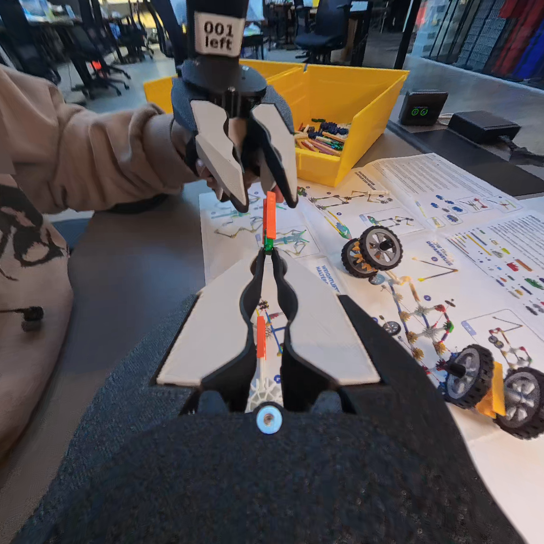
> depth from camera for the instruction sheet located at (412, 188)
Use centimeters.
Roughly 34.7 centimeters.
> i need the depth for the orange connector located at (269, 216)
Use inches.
Depth: 5.8 inches.
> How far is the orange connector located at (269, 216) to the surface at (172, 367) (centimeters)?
I get 10.5 centimeters.
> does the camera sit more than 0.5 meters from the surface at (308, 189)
nope
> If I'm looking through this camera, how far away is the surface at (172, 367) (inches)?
Close to 2.6 inches.
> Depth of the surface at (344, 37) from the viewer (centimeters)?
Approximately 272.9 centimeters.
